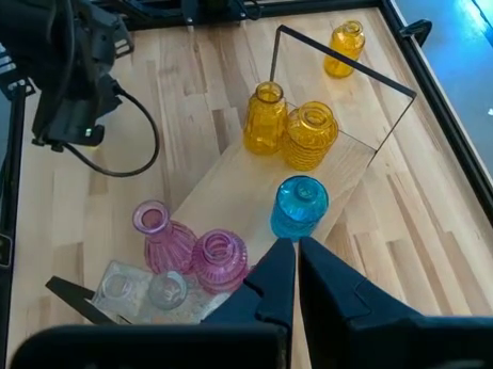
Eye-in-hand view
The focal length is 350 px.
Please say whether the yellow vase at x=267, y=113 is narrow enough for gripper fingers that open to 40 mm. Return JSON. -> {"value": false}
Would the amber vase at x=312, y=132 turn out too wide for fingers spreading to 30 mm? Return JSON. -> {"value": true}
